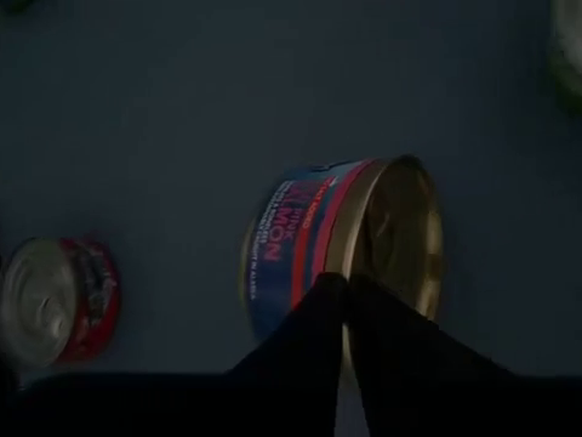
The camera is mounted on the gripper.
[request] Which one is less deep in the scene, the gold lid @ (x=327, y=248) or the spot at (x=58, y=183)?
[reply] The gold lid @ (x=327, y=248).
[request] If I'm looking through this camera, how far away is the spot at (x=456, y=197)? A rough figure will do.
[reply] Approx. 168 millimetres.
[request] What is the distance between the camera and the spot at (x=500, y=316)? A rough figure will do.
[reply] Approx. 156 millimetres.
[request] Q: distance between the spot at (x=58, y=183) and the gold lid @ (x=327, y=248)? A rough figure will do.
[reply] Approx. 267 millimetres.
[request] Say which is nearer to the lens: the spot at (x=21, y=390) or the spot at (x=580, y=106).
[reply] The spot at (x=580, y=106).
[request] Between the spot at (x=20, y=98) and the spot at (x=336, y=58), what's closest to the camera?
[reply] The spot at (x=336, y=58).
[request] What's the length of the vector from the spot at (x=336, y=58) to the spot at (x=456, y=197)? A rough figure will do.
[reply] Approx. 93 millimetres.
